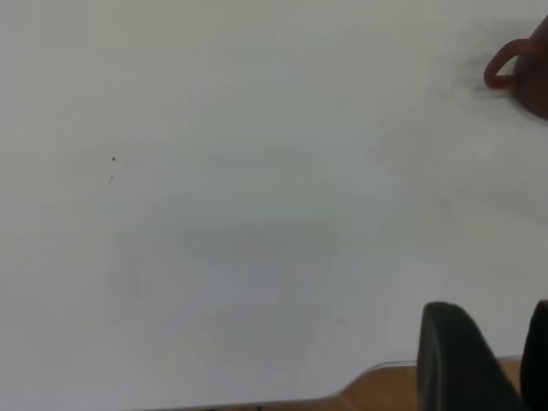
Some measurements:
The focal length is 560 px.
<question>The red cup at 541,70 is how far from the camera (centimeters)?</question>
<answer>53.4 cm</answer>
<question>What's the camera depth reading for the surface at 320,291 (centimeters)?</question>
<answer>49.9 cm</answer>
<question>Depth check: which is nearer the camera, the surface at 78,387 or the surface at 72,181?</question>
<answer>The surface at 78,387</answer>
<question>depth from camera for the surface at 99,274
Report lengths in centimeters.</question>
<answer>51.1 cm</answer>
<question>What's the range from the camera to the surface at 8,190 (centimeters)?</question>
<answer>55.2 cm</answer>
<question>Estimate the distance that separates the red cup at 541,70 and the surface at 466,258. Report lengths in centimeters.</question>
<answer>19.3 cm</answer>
